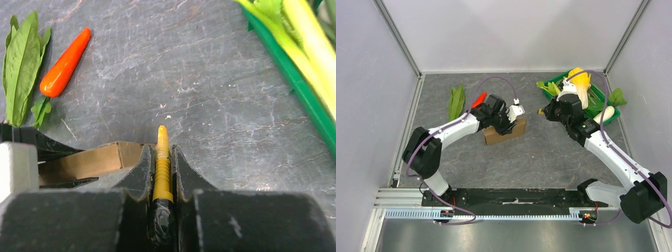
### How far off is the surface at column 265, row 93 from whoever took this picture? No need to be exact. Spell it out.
Three hundred twenty-two millimetres.

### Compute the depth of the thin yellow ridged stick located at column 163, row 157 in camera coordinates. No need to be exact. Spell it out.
One hundred twenty-five millimetres.

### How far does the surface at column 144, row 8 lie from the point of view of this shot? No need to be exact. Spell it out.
Four hundred thirty millimetres.

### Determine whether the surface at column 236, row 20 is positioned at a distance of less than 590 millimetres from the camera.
Yes.

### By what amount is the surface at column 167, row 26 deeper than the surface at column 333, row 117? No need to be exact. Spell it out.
One hundred sixty-eight millimetres.

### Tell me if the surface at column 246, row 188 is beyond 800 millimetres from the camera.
No.

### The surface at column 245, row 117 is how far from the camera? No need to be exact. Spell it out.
Three hundred twenty-seven millimetres.

